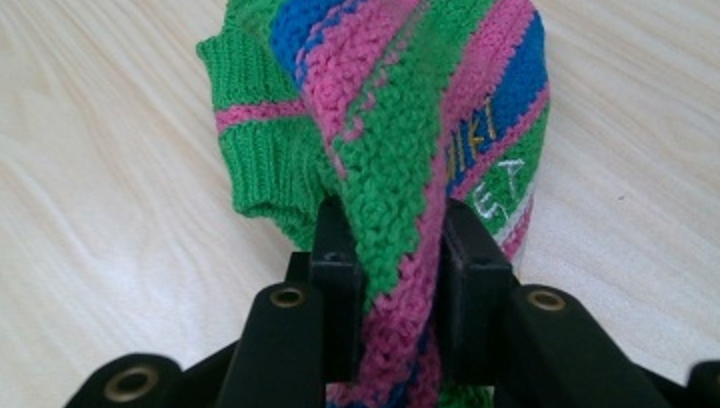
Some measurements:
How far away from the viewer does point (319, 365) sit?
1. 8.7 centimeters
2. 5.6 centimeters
2
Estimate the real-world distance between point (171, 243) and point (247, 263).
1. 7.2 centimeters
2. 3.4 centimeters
2
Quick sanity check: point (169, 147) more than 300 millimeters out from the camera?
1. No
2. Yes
1
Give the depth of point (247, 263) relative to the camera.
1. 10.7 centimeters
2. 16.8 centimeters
2
